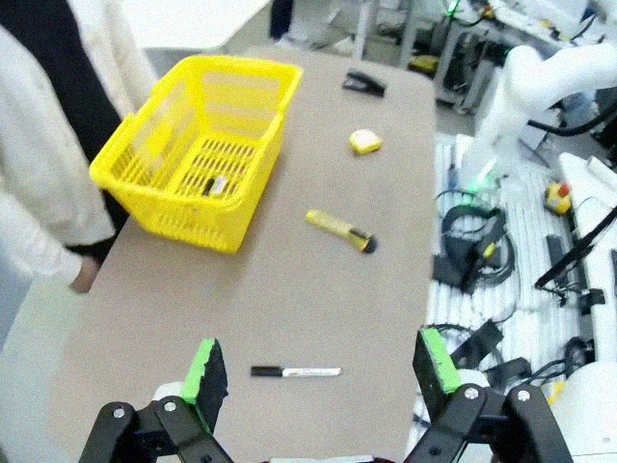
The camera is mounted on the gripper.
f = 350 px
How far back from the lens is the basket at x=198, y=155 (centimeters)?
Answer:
Approx. 72.8 cm
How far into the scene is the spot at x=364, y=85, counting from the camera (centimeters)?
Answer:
Approx. 87.6 cm
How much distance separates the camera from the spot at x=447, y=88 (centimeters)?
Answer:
Approx. 230.4 cm
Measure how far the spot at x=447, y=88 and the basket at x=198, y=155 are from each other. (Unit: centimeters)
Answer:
Approx. 223.4 cm
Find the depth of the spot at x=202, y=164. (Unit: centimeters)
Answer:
Approx. 71.6 cm
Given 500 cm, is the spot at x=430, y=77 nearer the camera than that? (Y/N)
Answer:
Y
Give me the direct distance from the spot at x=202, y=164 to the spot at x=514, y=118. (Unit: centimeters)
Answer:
Approx. 76.7 cm
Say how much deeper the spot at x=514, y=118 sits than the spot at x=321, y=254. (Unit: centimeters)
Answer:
Approx. 12.3 cm
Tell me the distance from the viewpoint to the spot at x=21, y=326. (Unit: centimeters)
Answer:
Approx. 130.7 cm
